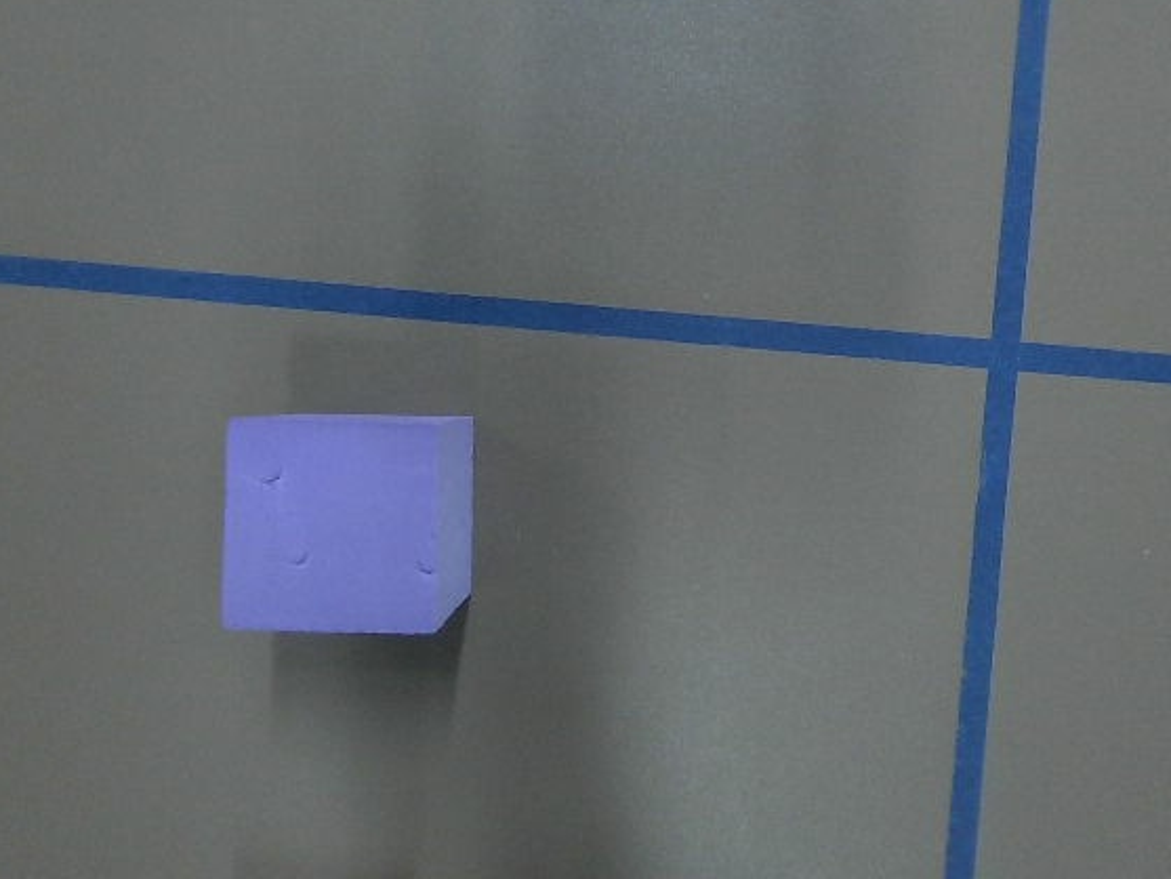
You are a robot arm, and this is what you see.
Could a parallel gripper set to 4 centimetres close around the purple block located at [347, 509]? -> no
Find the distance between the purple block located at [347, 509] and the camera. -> approximately 27.8 centimetres
